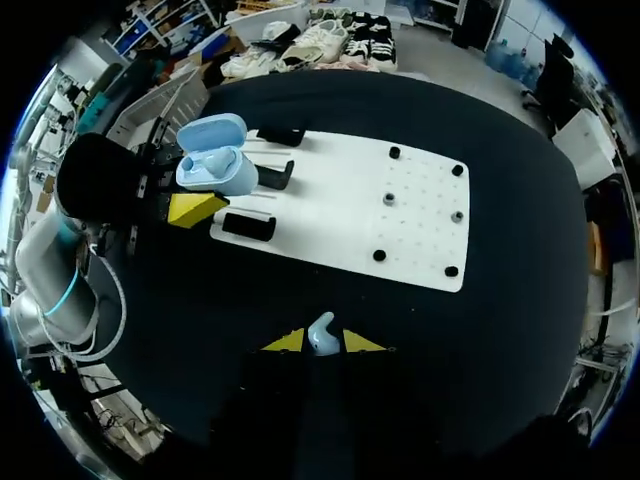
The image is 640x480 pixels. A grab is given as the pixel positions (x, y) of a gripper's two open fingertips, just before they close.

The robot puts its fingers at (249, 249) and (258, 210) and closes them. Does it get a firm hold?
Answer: Yes

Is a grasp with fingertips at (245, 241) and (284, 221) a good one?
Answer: No

